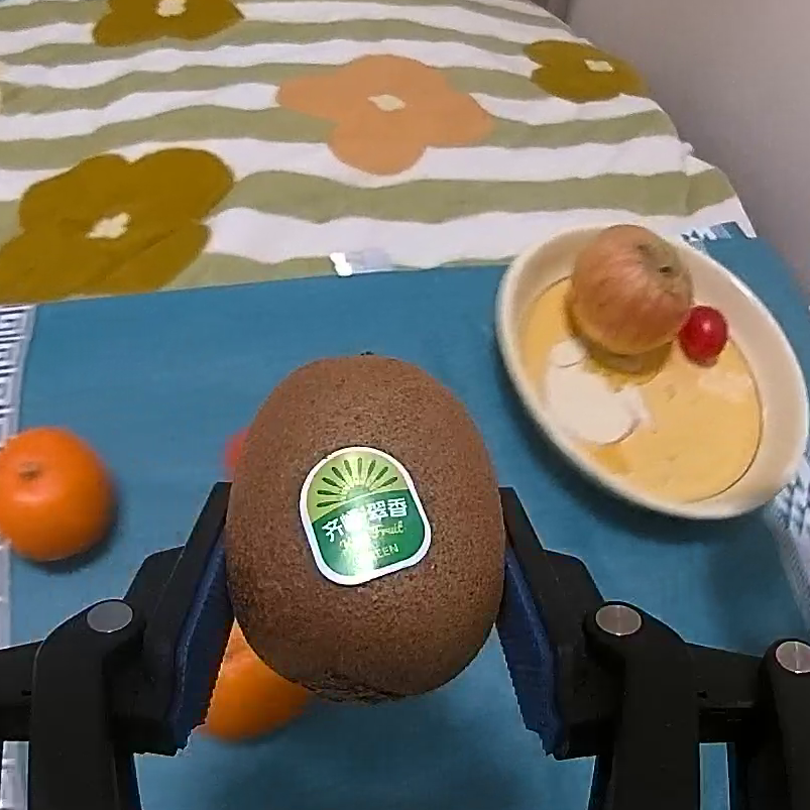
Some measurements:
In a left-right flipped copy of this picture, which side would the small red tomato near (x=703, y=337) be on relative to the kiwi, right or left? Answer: left
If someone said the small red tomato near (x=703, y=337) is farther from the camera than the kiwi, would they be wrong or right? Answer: right
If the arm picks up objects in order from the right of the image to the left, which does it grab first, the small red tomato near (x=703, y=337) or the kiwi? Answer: the small red tomato
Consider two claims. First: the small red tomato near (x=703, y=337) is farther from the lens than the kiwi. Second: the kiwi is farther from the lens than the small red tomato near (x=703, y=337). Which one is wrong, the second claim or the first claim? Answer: the second claim
